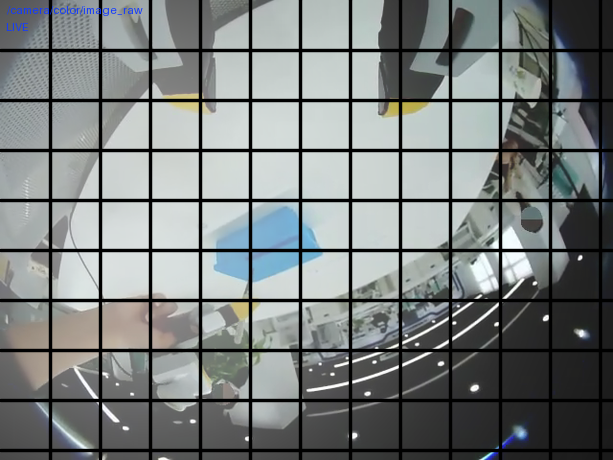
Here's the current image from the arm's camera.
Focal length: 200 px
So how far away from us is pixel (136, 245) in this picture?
11.7 inches
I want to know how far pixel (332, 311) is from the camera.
97.4 inches
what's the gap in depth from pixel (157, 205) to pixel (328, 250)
9.9 inches
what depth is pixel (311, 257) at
14.7 inches
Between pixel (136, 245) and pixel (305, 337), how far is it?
108.1 inches
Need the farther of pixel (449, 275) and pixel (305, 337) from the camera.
pixel (449, 275)
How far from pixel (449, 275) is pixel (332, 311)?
163.5 inches
